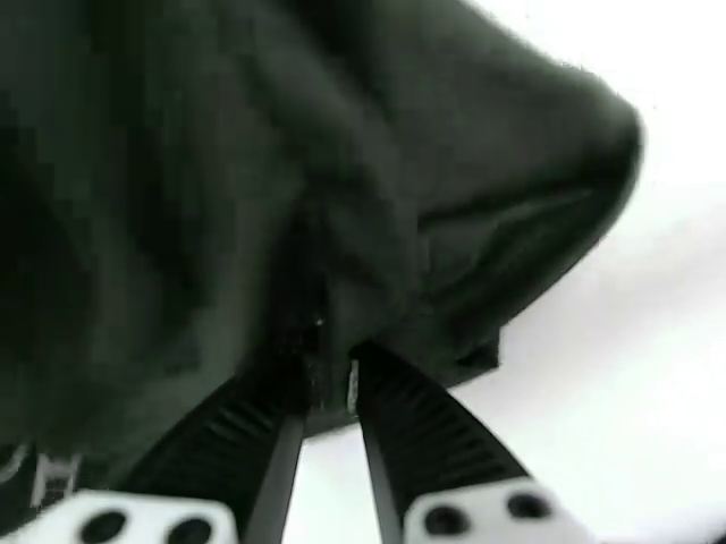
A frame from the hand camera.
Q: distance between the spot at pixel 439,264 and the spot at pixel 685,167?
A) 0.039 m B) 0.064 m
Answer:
B
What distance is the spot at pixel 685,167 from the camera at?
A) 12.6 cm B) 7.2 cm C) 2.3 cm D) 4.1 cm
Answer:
A
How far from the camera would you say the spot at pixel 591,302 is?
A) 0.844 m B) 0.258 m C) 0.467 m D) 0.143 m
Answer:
D
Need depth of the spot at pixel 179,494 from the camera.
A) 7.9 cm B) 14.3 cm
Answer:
A
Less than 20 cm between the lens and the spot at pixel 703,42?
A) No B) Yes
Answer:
B
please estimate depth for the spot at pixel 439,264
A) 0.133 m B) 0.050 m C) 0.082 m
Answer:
A
